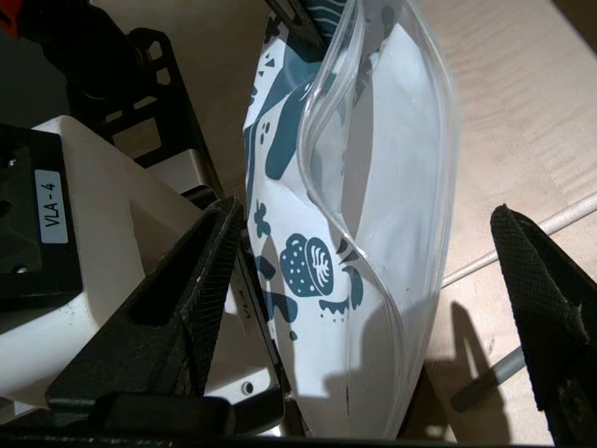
Quick one: depth of the spot at (449, 308) in mm? 263
Quick one: depth of the spot at (45, 348) in mm? 187
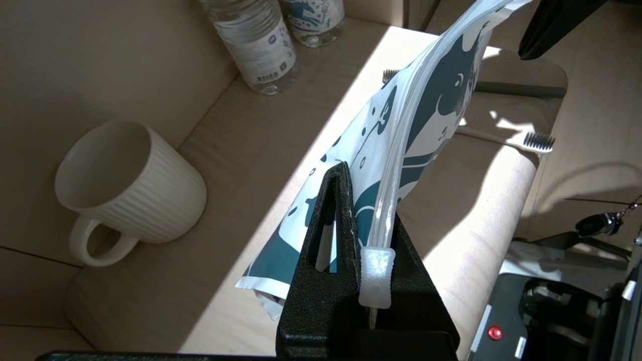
Quick one: depth of the spot at (474, 169) in mm? 305
Quick one: depth of the spot at (526, 69) in mm? 342
